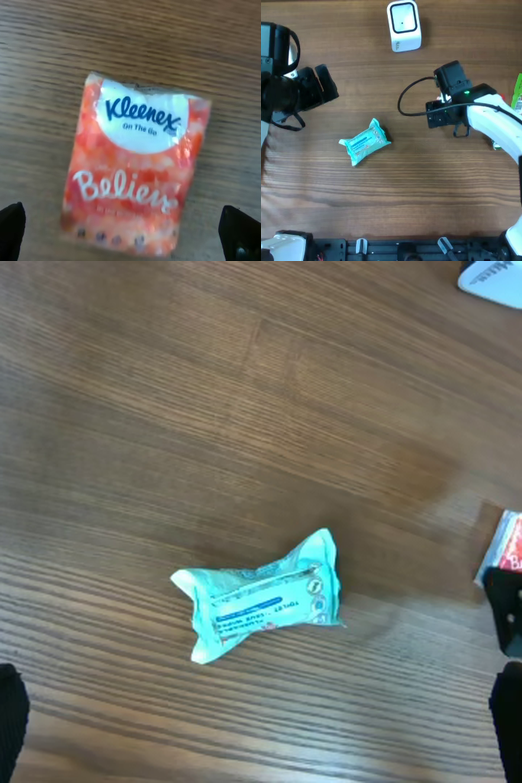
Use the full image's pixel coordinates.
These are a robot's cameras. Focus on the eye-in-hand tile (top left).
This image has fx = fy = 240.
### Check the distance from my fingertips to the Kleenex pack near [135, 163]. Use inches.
1 in away.

